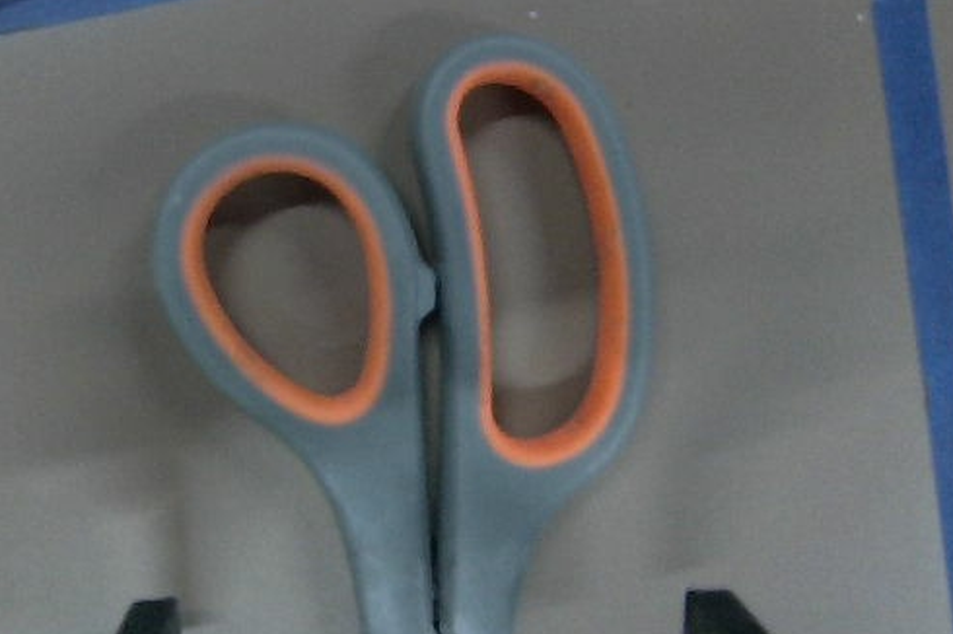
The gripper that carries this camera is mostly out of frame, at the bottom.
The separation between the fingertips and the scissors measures 0.016 meters.
